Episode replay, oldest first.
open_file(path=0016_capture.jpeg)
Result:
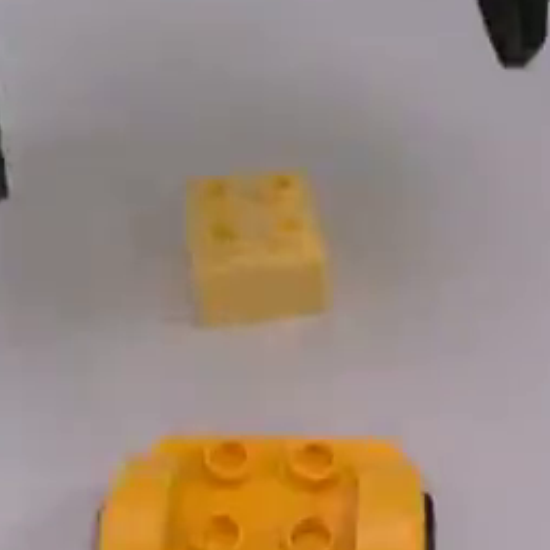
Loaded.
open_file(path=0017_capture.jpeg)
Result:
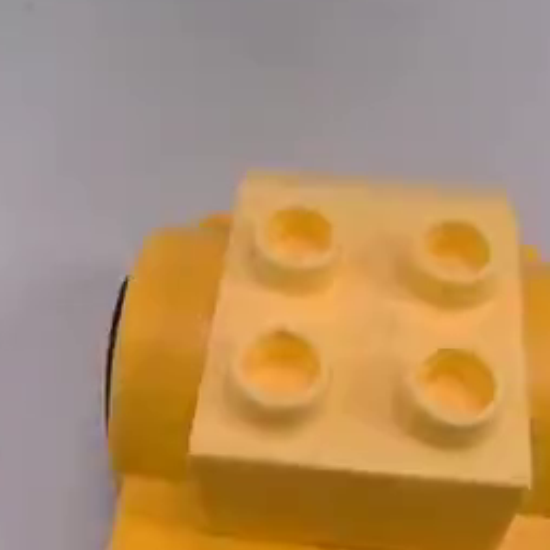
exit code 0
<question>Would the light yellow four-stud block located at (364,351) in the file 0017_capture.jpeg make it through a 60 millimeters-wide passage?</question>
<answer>yep</answer>
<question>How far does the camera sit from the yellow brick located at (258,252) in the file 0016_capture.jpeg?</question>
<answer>The yellow brick located at (258,252) in the file 0016_capture.jpeg sits about 204 millimeters away.</answer>
